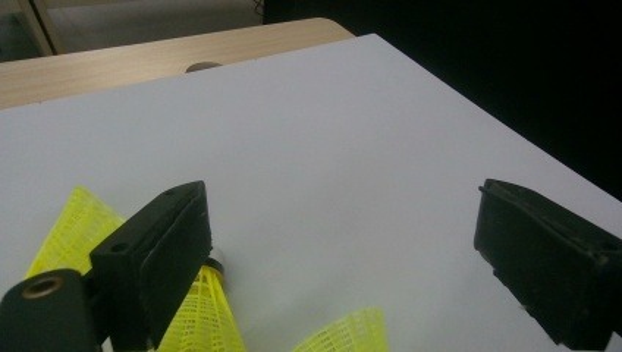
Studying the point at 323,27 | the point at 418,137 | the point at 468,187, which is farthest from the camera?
the point at 323,27

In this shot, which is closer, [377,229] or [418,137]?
[377,229]

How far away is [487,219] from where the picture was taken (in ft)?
0.27

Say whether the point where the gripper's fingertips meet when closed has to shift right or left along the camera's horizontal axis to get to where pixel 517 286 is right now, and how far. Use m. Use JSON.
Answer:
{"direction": "right", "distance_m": 0.037}

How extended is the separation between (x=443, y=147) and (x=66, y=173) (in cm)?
32.3

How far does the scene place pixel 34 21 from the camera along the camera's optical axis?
1.08 m

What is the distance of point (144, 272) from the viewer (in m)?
0.06

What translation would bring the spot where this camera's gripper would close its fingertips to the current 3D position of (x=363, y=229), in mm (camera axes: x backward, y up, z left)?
(-125, -34, -29)

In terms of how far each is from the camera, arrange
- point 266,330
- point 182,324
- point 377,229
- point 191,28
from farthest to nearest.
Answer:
point 191,28, point 377,229, point 266,330, point 182,324

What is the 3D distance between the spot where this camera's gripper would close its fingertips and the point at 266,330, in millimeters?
111

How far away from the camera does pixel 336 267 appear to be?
8.39 inches

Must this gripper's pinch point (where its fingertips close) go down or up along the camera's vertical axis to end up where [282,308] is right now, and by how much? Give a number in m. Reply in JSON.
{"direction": "down", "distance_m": 0.073}

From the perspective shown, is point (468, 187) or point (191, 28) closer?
point (468, 187)

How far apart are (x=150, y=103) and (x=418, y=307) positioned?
0.893 feet

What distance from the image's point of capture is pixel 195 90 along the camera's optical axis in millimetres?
308

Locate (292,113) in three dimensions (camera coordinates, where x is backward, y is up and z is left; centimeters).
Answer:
(-31.1, 6.0, 1.7)

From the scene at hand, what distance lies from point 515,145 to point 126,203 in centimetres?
37.9

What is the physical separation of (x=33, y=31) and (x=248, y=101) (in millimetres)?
1275

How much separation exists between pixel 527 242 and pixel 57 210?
0.812 ft

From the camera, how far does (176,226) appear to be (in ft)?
0.24

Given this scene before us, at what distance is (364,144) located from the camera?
0.30 meters

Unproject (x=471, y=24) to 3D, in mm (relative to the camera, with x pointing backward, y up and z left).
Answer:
(-583, 280, -300)

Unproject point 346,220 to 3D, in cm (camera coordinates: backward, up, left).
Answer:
(-24.0, -3.4, -2.8)

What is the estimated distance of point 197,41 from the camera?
1.331ft

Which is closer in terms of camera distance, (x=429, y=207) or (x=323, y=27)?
(x=429, y=207)

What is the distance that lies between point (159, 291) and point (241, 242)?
149 millimetres

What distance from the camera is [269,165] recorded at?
0.859 feet
